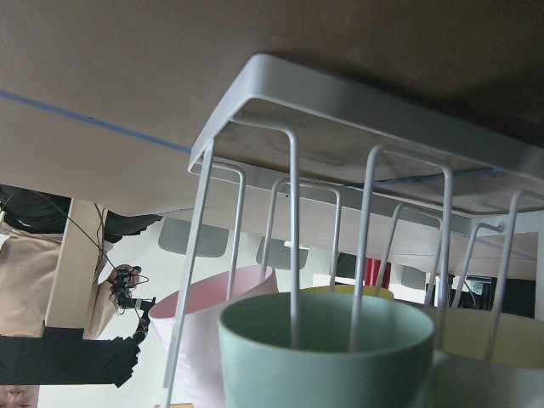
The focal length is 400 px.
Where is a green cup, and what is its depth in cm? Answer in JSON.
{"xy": [267, 374], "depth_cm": 11.6}
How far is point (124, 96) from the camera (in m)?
0.17
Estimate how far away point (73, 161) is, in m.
0.32
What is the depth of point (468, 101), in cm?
13.6
